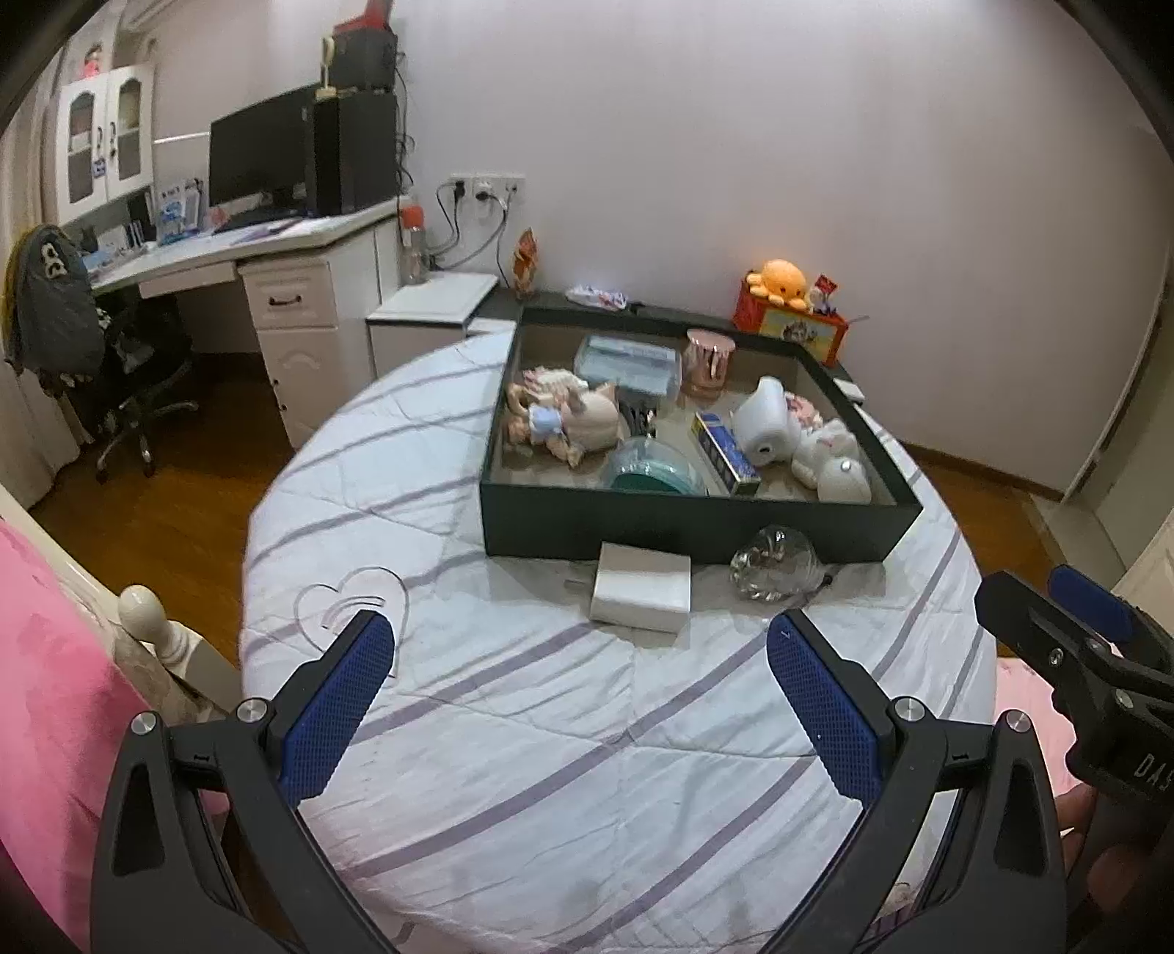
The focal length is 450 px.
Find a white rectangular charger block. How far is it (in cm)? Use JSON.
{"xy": [642, 596], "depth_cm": 21.8}
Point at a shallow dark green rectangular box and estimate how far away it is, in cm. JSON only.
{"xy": [690, 528], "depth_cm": 23.5}
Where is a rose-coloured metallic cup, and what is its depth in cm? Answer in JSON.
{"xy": [709, 362], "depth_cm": 37.2}
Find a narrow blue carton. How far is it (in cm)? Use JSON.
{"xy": [726, 453], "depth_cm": 31.4}
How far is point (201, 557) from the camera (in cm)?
94.6
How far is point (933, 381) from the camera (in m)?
1.420
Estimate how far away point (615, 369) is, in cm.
36.8
